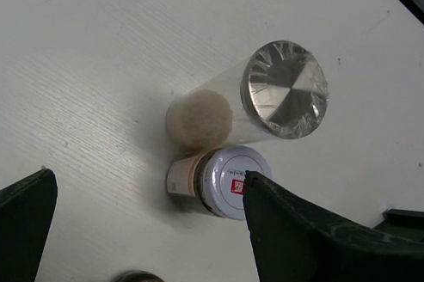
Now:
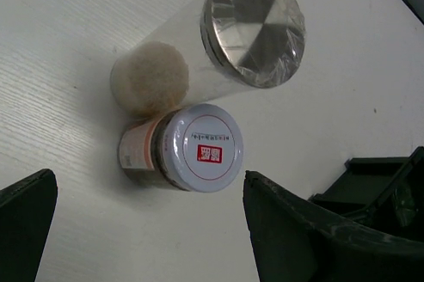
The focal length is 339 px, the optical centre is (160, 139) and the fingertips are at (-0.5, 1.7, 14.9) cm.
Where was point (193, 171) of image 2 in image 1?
[226, 201]
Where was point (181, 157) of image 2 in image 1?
[218, 188]
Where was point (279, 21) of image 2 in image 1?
[305, 87]
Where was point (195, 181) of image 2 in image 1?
[228, 210]
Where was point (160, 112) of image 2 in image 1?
[205, 148]
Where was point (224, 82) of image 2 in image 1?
[256, 131]
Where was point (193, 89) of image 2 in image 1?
[233, 133]
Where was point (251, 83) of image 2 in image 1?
[277, 134]
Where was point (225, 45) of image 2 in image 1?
[258, 104]
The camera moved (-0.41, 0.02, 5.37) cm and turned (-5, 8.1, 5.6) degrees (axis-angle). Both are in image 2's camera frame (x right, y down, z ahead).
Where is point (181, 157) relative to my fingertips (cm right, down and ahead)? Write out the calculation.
Same point in image 1: (218, 188)
Lens distortion: small
With the camera's turn undone = (218, 188) rotated by (5, -8.1, -5.6) degrees = (172, 154)
Parallax in x = 172 - 181 = -9 px, too small to triangulate
Depth by eye ≈ 21.9 cm
Right of the camera = (x - centre x) · depth / focal length = (181 - 160) · 21.9 / 339 = 1.4 cm
Down from the camera = (y - centre y) · depth / focal length = (157 - 139) · 21.9 / 339 = 1.2 cm
From the fingertips = (right, down, depth) - fingertips = (1.4, 1.2, 21.9) - (-0.5, 1.7, 14.9) = (1.9, -0.5, 7.0) cm
Is that point where the fingertips would close? no
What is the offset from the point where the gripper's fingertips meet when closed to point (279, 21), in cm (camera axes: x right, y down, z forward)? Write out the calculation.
Same point in image 1: (305, 87)
Lens distortion: small
With the camera's turn undone = (305, 87) rotated by (5, -8.1, -5.6) degrees = (246, 48)
Parallax in x = 246 - 279 = -33 px
Pixels from centre = 246 - 160 = 86 px
Depth = (focal length · move right - pixels from centre · move ahead) / parallax = (339 · (-0.41) - 86 · 5.37) / (-33) = (-138.99 - 461.82) / (-33) = -600.81 / (-33) = 18.2 cm
Right of the camera = (x - centre x) · depth / focal length = (279 - 160) · 18.2 / 339 = 6.4 cm
Down from the camera = (y - centre y) · depth / focal length = (21 - 139) · 18.2 / 339 = -6.3 cm
From the fingertips = (right, down, depth) - fingertips = (6.4, -6.3, 18.2) - (-0.5, 1.7, 14.9) = (6.9, -8.0, 3.3) cm
Is that point where the fingertips would close? no
